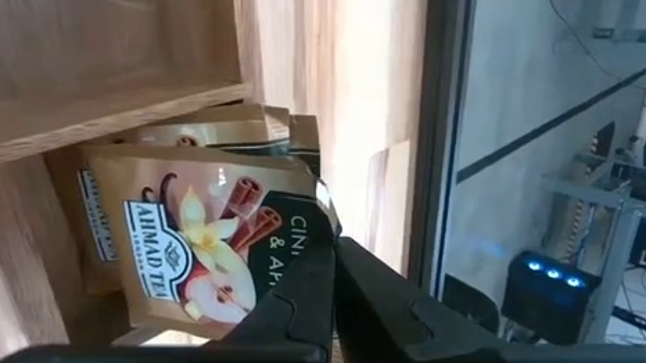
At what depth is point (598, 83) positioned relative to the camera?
322.9 cm

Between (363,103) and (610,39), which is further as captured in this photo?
(610,39)

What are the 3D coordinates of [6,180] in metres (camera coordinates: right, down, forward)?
(-0.070, 0.000, 0.095)

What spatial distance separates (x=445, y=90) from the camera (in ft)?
0.911

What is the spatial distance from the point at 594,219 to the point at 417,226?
3849 mm

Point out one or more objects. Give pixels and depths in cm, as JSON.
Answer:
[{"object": "pale gold tea sachet", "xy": [197, 248], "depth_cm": 12.1}]

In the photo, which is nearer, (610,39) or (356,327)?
(356,327)

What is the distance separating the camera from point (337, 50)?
226 mm

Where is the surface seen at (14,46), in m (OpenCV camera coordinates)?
(-0.088, -0.039, 0.121)

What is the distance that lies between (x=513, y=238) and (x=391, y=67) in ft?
10.203

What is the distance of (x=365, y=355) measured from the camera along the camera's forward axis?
77mm

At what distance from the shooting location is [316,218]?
10.7 centimetres

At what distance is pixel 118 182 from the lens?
11.9cm

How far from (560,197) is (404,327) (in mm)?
3848

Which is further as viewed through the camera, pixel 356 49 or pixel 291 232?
pixel 356 49

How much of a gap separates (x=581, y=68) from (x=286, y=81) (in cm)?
326.9

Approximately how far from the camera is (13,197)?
0.097 metres

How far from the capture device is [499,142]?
2452mm
